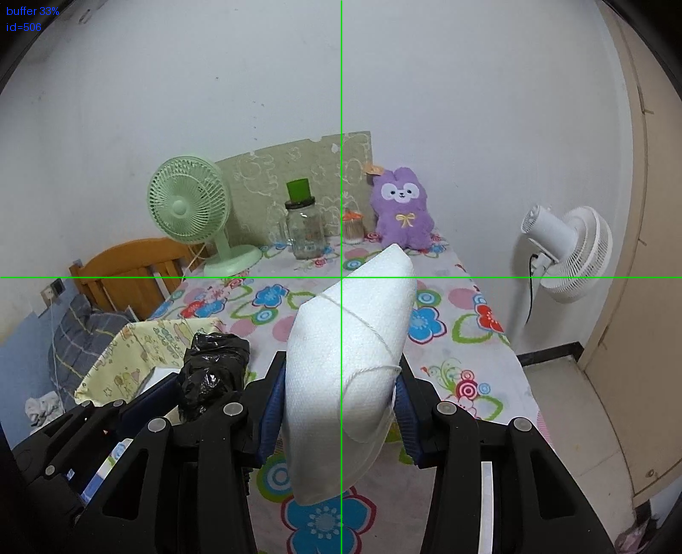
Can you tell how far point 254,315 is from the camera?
46.2 cm

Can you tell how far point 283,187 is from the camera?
67.7 cm

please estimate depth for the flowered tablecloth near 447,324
36.5 cm

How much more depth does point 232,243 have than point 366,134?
18.8 cm

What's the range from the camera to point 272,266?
62.3 cm

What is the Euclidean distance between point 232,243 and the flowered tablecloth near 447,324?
67.6 cm

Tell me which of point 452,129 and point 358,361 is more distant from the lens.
Point 452,129

